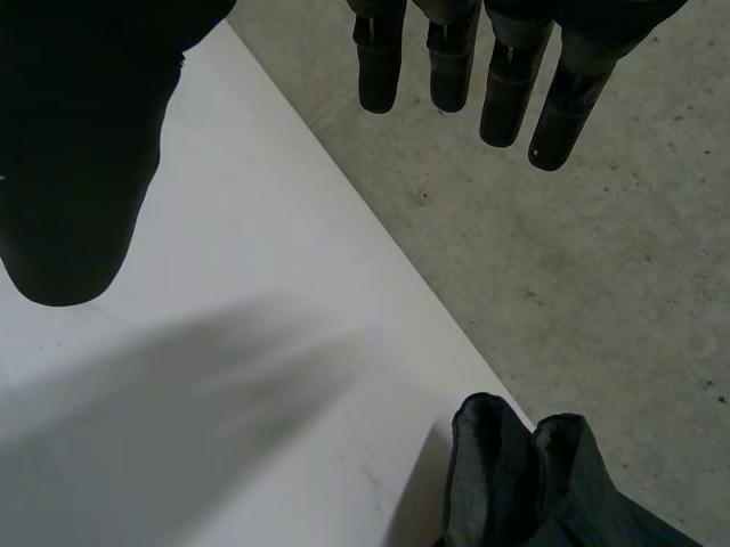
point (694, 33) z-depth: 510 millimetres
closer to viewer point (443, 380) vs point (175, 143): Point (175, 143)
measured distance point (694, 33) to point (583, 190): 205 millimetres
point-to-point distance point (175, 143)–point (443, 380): 348 millimetres
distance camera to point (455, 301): 656 millimetres
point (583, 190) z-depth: 573 millimetres
